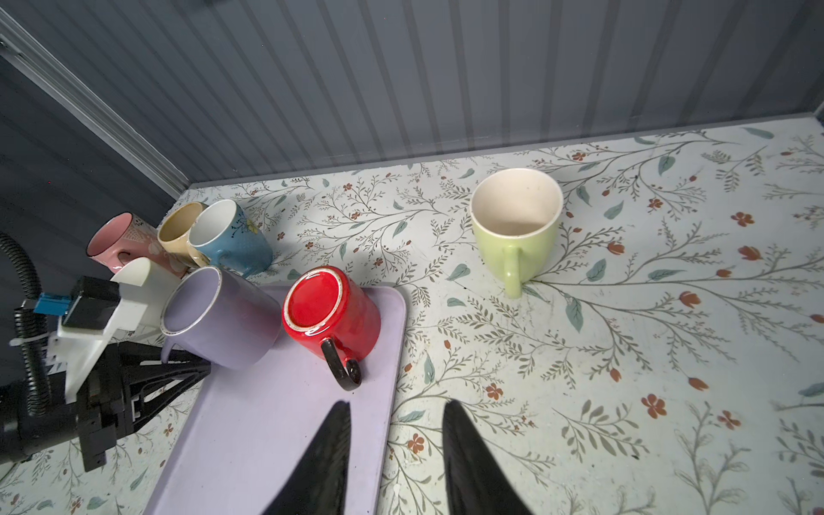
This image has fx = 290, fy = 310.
Looking at the lavender mug at <223, 317> and the red mug at <331, 311>, the one lying farther from the gripper's fingertips is the lavender mug.
Horizontal side of the lavender tray at <267, 423> where the fingertips appear: right
